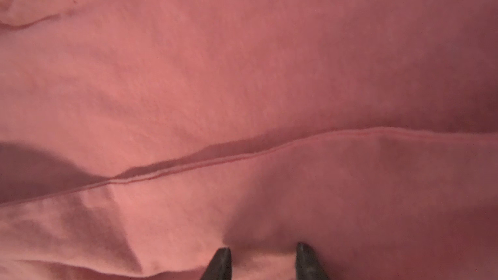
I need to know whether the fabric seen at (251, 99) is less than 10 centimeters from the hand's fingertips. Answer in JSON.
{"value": true}

